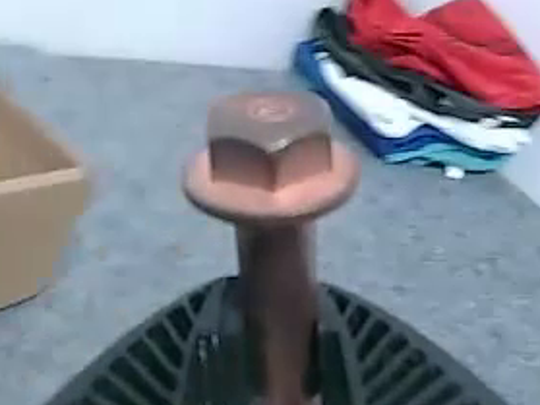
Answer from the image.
**For this photo, is the point at (180, 10) or the point at (419, 371) closer to the camera?
A. the point at (180, 10)
B. the point at (419, 371)**
B. the point at (419, 371)

**How far is the point at (515, 86) to the point at (252, 254)?
A. 316 millimetres
B. 649 millimetres
C. 1335 millimetres**
B. 649 millimetres

**How far does the point at (515, 86) lie from the point of view of this shot?
A. 406 millimetres
B. 721 millimetres
C. 229 millimetres
D. 1280 millimetres**
B. 721 millimetres

**Depth to the point at (498, 134), please.
A. 710 millimetres
B. 334 millimetres**
A. 710 millimetres

**Looking at this photo, is the point at (506, 177) farther from the camera than the point at (165, 144)?
A. No
B. Yes**
B. Yes

